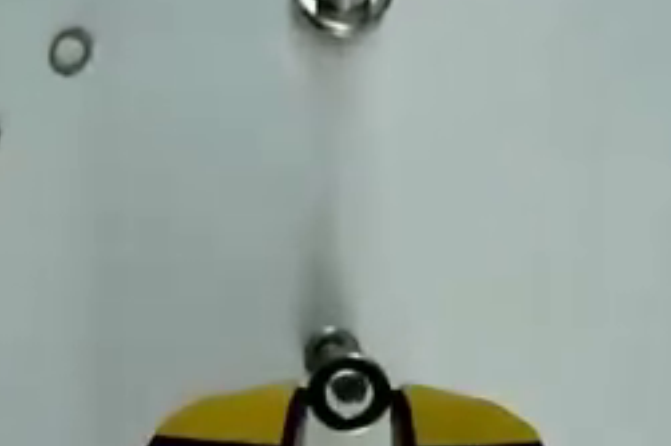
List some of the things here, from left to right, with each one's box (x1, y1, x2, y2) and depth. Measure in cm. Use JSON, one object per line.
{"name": "silver metal washer", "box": [48, 27, 94, 77], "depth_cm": 19.7}
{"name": "metal bolt", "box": [305, 326, 361, 374], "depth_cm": 17.8}

